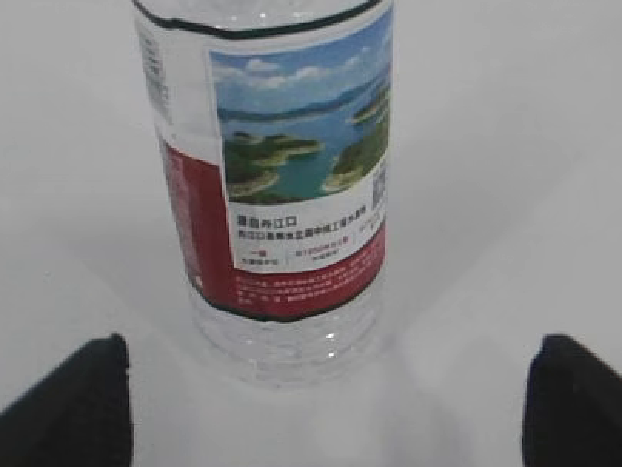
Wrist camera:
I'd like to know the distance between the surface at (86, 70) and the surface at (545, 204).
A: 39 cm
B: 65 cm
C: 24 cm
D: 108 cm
C
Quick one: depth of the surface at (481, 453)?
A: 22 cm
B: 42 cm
A
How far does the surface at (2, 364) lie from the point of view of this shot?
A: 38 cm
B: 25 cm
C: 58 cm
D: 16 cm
B
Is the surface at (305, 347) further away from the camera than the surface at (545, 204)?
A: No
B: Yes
A
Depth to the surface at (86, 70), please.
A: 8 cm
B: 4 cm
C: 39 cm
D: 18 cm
C
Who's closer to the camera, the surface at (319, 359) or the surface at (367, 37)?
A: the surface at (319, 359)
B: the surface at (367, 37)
B
